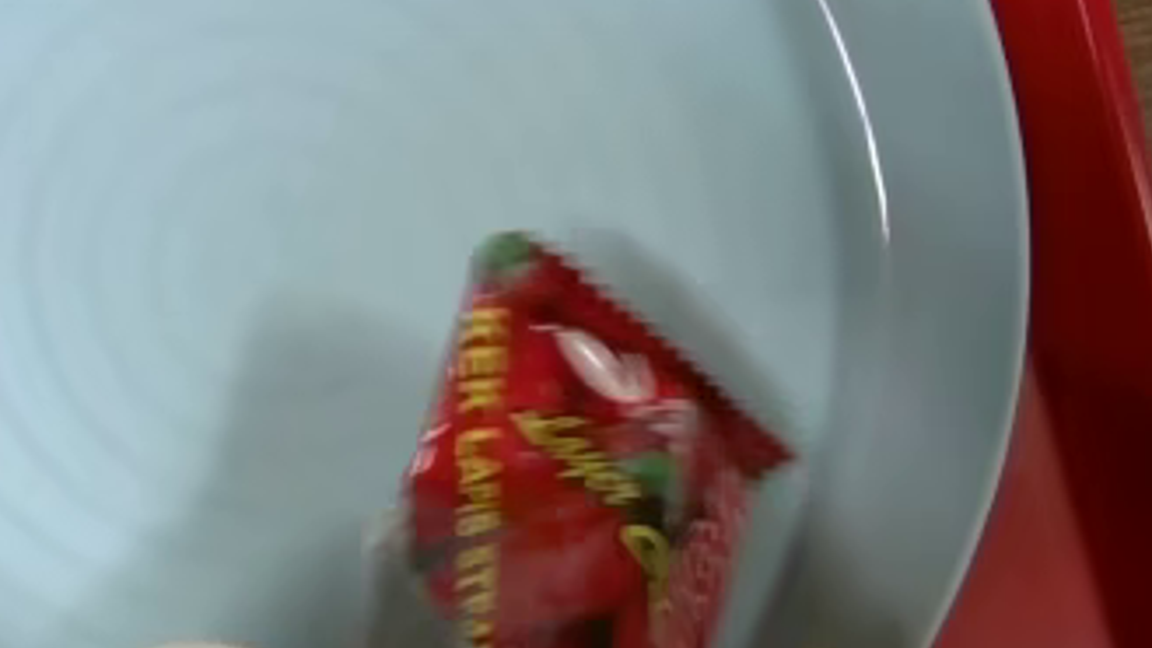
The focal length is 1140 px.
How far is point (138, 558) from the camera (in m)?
0.141
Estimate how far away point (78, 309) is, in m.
0.138
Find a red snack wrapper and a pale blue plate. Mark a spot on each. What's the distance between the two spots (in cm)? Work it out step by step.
Red snack wrapper: at (597, 460), depth ≈ 12.0 cm
Pale blue plate: at (5, 145), depth ≈ 13.5 cm
Gap in the image plane ≈ 8.0 cm
Depth gap = 13.5 − 12.0 = 1.5 cm
Distance = √(gap in the image plane² + depth gap²) = √(8.0² + 1.5²) = 8.1 cm
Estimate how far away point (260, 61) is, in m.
0.141
